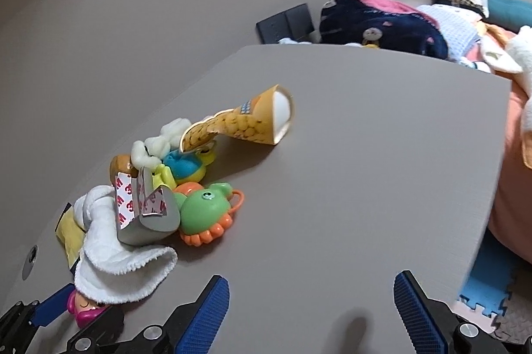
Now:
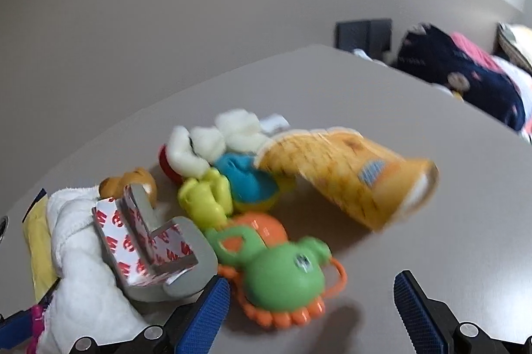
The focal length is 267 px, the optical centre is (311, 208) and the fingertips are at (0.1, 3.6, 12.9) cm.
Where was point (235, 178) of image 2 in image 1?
[173, 164]
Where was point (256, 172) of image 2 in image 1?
[185, 155]
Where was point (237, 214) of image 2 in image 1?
[177, 186]
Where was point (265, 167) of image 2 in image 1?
[187, 145]
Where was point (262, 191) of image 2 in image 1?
[193, 166]
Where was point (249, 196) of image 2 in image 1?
[184, 173]
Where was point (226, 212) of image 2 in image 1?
[172, 188]
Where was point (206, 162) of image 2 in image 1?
[158, 159]
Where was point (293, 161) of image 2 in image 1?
[202, 127]
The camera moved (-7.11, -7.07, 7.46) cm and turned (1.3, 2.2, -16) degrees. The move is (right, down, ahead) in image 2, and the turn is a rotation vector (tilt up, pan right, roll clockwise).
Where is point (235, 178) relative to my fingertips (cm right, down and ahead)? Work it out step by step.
In image 1: (173, 164)
Lens distortion: too large to triangulate
Depth ≈ 15.2 cm
Right of the camera ≈ -4.5 cm
Down from the camera ≈ -1.8 cm
From the fingertips = (right, down, depth) − fingertips = (-4.5, -1.8, 15.2) − (0.1, 3.6, 12.9) = (-4.6, -5.4, 2.3) cm
Between the fingers? no
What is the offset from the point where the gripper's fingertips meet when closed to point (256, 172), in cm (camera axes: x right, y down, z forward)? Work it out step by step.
In image 1: (185, 155)
Lens distortion: too large to triangulate
Depth ≈ 15.4 cm
Right of the camera = (x − centre x) × depth ÷ focal length = (256 − 311) × 15.4 ÷ 267 = -3.2 cm
Down from the camera = (y − centre y) × depth ÷ focal length = (172 − 208) × 15.4 ÷ 267 = -2.1 cm
From the fingertips = (right, down, depth) − fingertips = (-3.2, -2.1, 15.4) − (0.1, 3.6, 12.9) = (-3.3, -5.7, 2.5) cm
Between the fingers? no
